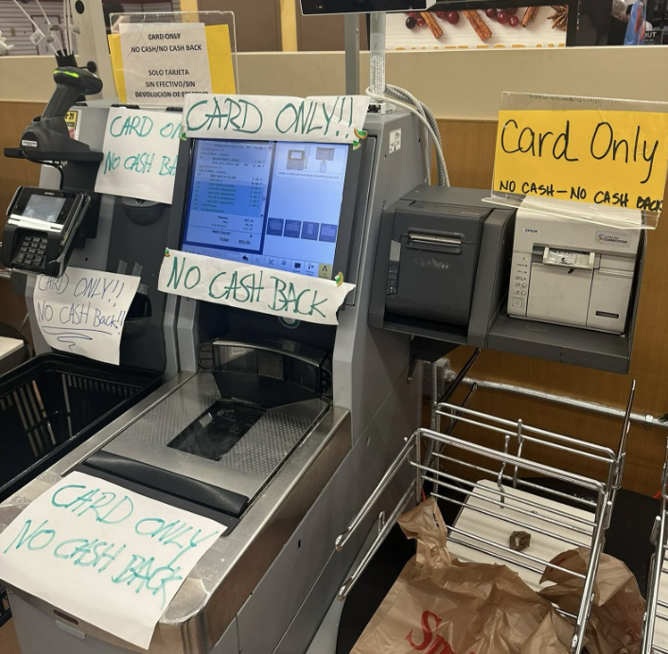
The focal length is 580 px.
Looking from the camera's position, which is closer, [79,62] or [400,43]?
[79,62]

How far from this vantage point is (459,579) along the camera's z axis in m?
0.91

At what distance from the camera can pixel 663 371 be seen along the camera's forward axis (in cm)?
139

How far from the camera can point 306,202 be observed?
3.30 feet

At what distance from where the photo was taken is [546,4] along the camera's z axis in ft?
5.29

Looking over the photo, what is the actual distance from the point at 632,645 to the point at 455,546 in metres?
0.33

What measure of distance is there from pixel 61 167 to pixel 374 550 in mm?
991

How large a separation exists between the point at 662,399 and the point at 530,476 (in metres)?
0.39

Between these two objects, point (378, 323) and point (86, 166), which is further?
point (86, 166)

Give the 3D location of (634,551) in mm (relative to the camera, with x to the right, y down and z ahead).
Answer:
(618, 462, 1197)

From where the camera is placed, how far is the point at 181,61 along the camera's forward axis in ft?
3.81

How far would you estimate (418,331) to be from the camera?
3.33ft

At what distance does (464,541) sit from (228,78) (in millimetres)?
1017

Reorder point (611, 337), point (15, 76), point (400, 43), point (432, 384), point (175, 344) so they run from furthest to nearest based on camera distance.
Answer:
point (400, 43), point (15, 76), point (432, 384), point (175, 344), point (611, 337)

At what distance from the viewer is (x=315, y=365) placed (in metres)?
1.05

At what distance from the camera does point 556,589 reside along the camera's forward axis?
36.2 inches

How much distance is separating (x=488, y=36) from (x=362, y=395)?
2.91 meters

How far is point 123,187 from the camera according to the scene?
3.91ft

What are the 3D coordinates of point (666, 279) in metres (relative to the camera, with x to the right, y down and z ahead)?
(0.76, -0.11, 1.32)

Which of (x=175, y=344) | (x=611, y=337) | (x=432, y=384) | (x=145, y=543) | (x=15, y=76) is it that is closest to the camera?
(x=145, y=543)

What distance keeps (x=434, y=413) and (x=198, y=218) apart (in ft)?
1.93

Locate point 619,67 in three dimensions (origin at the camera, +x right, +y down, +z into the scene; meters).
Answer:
(0.60, -0.55, 1.23)

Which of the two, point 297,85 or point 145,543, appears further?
point 297,85
